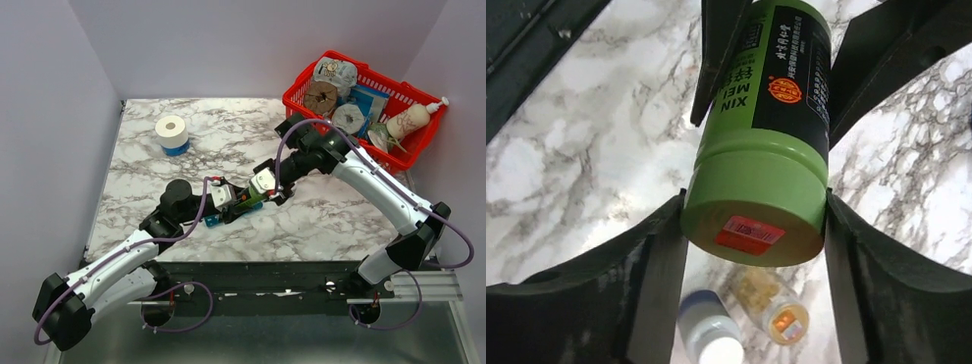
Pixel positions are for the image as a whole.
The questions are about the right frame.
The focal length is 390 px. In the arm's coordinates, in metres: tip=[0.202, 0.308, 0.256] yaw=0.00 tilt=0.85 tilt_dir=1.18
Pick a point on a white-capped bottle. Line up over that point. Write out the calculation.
White-capped bottle: at (708, 339)
Where the gripper would land: (755, 206)
Gap right in the picture ~ 0.018 m (measured in the arm's xy plane; from this camera angle, the point appears left of the landing spot)
Gap up in the picture ~ -0.152 m
Picture right, in the arm's axes = (cos(yaw), sin(yaw)) = (cos(0.00), sin(0.00)) = (1.000, 0.000)
Picture up, in the arm's axes = (-sin(yaw), cos(yaw)) = (0.000, 1.000)
Move = gap right * picture right + gap up * picture up = 0.018 * (1.000, 0.000) + (-0.152) * (0.000, 1.000) = (0.018, -0.152) m
Target = tip + move = (0.202, 0.308) + (0.018, -0.152) = (0.220, 0.156) m
Length of the move = sqrt(0.018**2 + (-0.152)**2) = 0.153 m
Lined up before the move (within 0.02 m)? 0.153 >= 0.02, so no
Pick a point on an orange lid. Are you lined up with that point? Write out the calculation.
Orange lid: at (789, 324)
Where the gripper would land: (755, 206)
Gap right in the picture ~ 0.087 m
Gap up in the picture ~ -0.146 m
Picture right, in the arm's axes = (cos(yaw), sin(yaw)) = (cos(0.00), sin(0.00)) = (1.000, 0.000)
Picture up, in the arm's axes = (-sin(yaw), cos(yaw)) = (0.000, 1.000)
Move = gap right * picture right + gap up * picture up = 0.087 * (1.000, 0.000) + (-0.146) * (0.000, 1.000) = (0.087, -0.146) m
Target = tip + move = (0.202, 0.308) + (0.087, -0.146) = (0.289, 0.162) m
Length of the move = sqrt(0.087**2 + (-0.146)**2) = 0.170 m
Lined up (within 0.02 m)? 0.170 >= 0.02, so no
